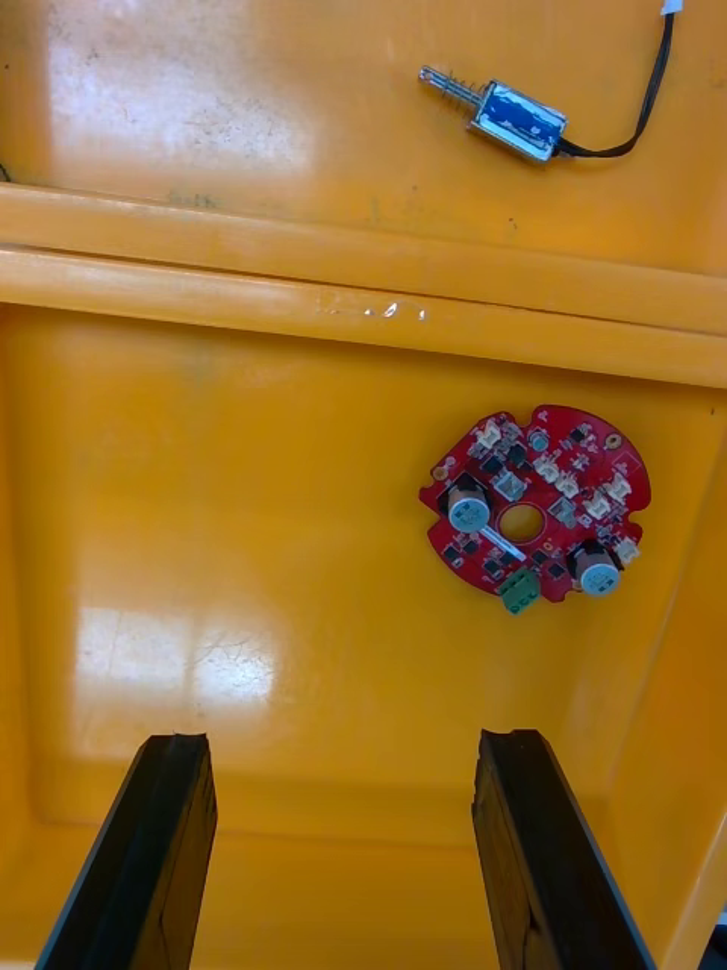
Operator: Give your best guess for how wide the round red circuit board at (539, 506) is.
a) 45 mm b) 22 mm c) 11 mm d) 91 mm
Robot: d
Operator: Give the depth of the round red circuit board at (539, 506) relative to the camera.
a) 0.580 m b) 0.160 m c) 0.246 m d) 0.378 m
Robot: c
